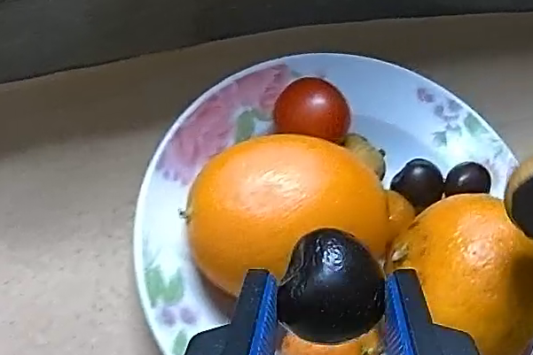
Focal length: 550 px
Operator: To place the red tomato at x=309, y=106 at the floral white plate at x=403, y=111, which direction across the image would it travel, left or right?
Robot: right
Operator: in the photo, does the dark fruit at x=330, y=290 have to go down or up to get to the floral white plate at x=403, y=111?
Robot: up
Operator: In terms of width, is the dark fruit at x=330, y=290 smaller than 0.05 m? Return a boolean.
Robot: true
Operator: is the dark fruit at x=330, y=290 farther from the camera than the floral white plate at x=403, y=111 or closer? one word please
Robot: closer
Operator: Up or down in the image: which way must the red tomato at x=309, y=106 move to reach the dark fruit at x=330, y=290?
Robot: down
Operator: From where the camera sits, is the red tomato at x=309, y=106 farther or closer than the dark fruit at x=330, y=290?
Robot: farther
